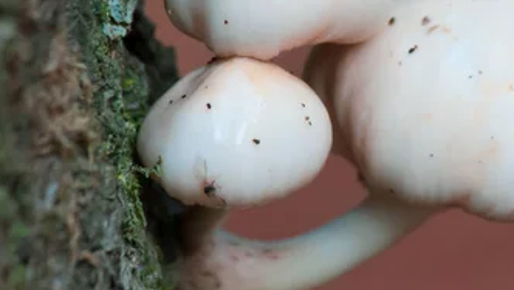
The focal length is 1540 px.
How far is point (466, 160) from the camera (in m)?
0.156
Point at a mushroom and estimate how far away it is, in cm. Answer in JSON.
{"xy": [429, 131], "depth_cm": 15.6}
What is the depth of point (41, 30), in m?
0.125
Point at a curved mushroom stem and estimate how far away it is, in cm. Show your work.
Pixel: (291, 256)
Opposite edges: (177, 287), (437, 210)
Size in pixels = √((437 − 177)² + (287 − 210)²) = 271 px
Actual size ≈ 3.0 cm
Depth = focal length × actual size ÷ size in pixels = 1540 × 3.0 ÷ 271 = 17.0 cm
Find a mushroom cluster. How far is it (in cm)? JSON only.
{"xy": [355, 100], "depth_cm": 16.1}
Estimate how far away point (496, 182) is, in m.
0.157
